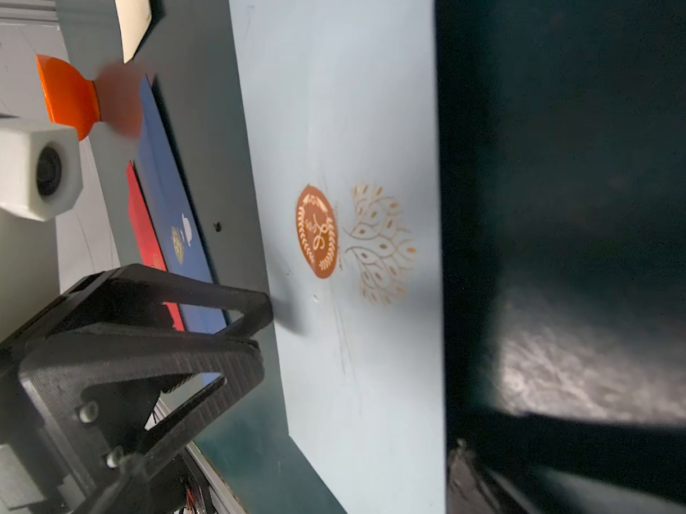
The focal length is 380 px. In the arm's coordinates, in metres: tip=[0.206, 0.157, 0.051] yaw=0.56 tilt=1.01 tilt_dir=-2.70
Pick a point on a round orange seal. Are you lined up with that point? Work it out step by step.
Round orange seal: at (315, 219)
Spot straight below the gripper: (412, 413)
Gap right in the picture ≈ -0.050 m
Gap up in the picture ≈ 0.047 m
Picture right, in the arm's axes = (cos(yaw), sin(yaw)) = (cos(0.56), sin(0.56)) = (0.847, 0.531)
Picture up, in the arm's axes = (-sin(yaw), cos(yaw)) = (-0.531, 0.847)
Move = gap right × picture right + gap up × picture up = -0.050 × (0.847, 0.531) + 0.047 × (-0.531, 0.847) = (-0.067, 0.013) m
Target = tip + move = (0.206, 0.157) + (-0.067, 0.013) = (0.139, 0.170) m
Length of the move = √((-0.067)² + 0.013²) = 0.068 m
Lined up (within 0.02 m)? 0.068 ≥ 0.02, so no
